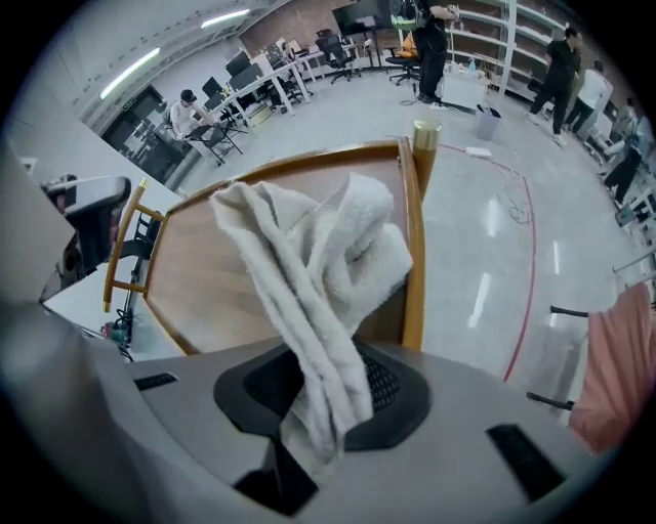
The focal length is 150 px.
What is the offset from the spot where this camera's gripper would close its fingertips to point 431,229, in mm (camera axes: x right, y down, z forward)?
(574, -219, 650)

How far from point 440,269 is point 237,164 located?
8.579 ft

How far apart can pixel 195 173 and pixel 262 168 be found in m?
4.209

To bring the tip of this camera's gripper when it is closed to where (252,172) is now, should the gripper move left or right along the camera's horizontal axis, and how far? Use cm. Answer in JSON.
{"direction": "left", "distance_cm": 11.1}

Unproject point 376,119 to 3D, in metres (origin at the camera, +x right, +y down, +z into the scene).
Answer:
(0.503, -1.470, 1.242)

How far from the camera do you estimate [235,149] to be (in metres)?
2.108

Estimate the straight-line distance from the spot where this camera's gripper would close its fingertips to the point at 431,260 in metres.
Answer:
0.806

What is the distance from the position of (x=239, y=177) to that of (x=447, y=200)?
106.4cm

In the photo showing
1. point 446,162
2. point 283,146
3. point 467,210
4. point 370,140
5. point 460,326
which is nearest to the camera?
point 460,326

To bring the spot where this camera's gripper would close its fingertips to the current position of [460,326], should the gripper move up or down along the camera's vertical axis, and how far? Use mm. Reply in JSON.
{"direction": "down", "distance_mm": 268}

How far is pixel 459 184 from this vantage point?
774 millimetres

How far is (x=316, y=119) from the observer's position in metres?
1.597

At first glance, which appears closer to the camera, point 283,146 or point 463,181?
point 463,181

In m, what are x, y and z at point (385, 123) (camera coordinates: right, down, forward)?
(0.566, -1.348, 1.175)

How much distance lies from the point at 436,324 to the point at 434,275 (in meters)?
0.239

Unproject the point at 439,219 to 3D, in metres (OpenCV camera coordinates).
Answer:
(0.633, -0.230, 0.758)

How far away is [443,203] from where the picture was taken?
0.779 meters

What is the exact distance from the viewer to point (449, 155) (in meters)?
0.859

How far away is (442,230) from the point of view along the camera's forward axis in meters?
0.734

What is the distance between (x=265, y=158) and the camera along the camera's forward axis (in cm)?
157.5

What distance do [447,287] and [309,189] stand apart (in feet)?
2.636

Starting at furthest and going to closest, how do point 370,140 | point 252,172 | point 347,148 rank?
point 370,140 > point 252,172 > point 347,148

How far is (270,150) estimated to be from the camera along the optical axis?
5.298ft

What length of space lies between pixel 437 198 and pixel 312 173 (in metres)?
0.976

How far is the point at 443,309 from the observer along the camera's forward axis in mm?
620

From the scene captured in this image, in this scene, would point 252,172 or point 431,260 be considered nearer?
point 252,172

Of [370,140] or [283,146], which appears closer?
[370,140]
